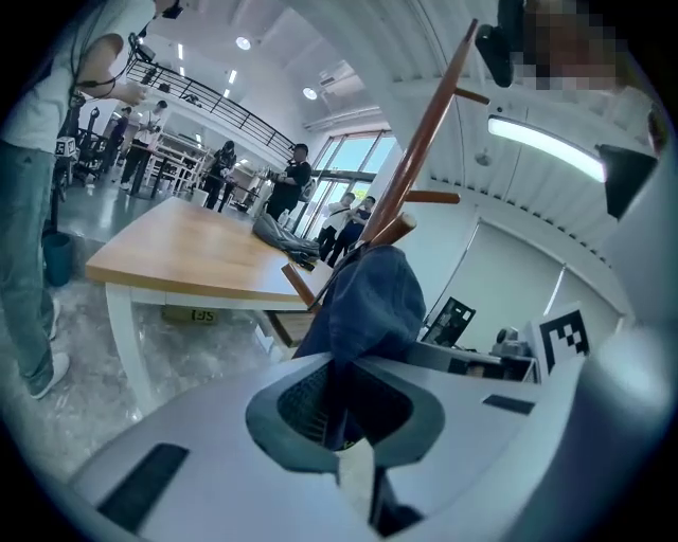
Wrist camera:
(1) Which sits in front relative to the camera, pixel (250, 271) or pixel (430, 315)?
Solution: pixel (250, 271)
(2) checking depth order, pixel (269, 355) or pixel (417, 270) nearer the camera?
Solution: pixel (269, 355)
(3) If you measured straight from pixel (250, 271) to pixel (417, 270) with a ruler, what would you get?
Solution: about 2843 mm
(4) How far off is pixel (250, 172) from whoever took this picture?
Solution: about 6234 mm
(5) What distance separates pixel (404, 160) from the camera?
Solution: about 191 mm
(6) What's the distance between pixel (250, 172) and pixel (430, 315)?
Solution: about 8780 mm
